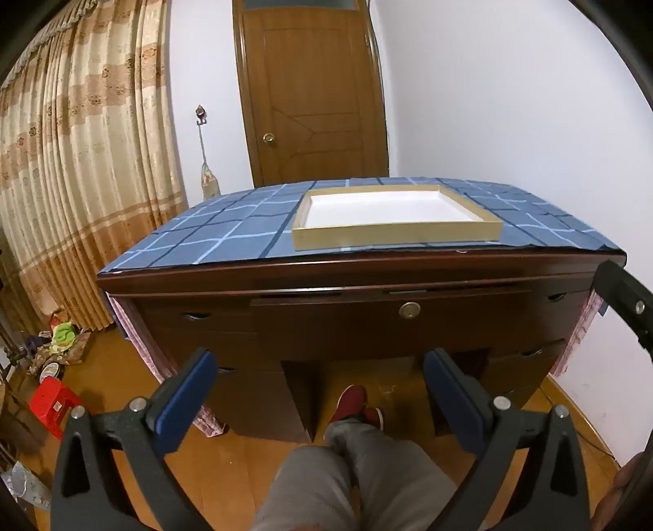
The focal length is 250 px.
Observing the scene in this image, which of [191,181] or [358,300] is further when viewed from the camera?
[191,181]

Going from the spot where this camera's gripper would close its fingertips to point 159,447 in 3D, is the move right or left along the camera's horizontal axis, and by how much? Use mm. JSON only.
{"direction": "left", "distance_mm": 51}

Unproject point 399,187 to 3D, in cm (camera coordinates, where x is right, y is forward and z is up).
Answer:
(18.2, 52.0, 20.8)

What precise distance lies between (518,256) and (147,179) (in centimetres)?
155.2

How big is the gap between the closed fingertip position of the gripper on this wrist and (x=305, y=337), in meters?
0.250

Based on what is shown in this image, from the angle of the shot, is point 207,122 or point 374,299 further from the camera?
point 207,122

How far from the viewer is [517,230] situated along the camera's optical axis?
32.4cm

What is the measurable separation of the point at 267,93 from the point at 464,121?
1.083 m

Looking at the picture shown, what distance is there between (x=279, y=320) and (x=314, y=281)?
0.081m

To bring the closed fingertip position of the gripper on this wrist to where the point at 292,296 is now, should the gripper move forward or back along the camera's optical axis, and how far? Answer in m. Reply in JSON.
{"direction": "forward", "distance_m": 0.224}

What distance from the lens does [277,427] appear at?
70.1 centimetres

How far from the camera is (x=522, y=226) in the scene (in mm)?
339

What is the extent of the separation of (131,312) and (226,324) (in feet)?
0.837

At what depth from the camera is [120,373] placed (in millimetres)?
1036

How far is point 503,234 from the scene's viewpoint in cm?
31.3

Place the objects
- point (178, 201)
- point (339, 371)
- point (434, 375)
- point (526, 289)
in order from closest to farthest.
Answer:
point (434, 375), point (526, 289), point (339, 371), point (178, 201)

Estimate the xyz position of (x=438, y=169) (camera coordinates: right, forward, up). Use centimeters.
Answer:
(64.7, 115.2, 59.6)

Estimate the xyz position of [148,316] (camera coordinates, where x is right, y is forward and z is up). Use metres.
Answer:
(-0.385, 0.464, -0.084)

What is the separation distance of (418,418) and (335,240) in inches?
32.62

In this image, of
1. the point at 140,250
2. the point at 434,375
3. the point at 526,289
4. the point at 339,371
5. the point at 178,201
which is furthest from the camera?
the point at 178,201

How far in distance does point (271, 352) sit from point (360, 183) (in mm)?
554

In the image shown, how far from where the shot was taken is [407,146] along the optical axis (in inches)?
53.87

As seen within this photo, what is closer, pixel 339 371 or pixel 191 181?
pixel 339 371

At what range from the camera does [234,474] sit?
2.162 ft

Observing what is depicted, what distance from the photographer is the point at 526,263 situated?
27.3 centimetres

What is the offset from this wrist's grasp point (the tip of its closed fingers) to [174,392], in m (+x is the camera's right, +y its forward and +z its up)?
(-0.052, -0.058, -0.006)

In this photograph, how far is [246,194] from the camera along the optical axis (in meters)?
0.753
